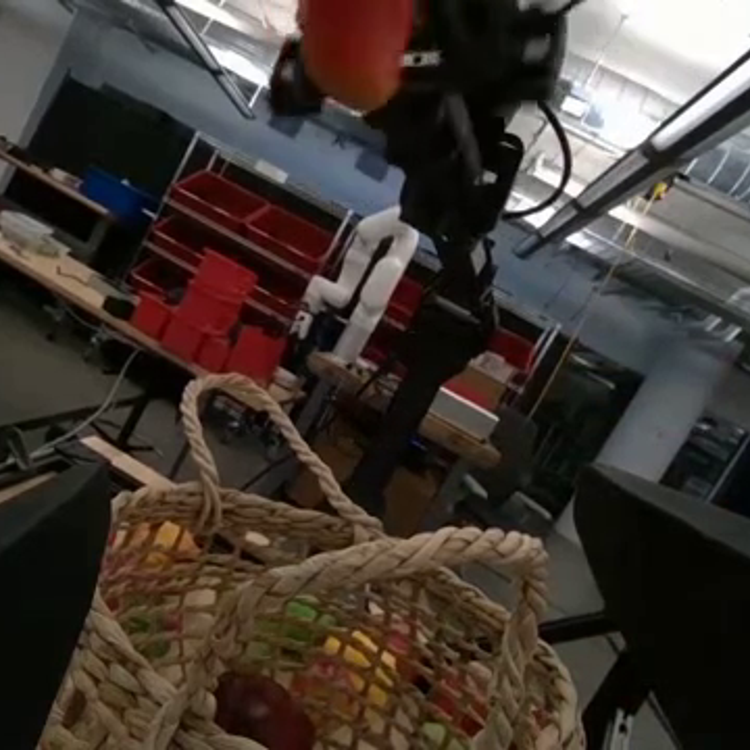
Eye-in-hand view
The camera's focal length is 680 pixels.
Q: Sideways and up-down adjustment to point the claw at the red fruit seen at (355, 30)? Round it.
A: Right 2 cm and up 11 cm
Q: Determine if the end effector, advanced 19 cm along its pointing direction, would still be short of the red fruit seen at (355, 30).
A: Yes
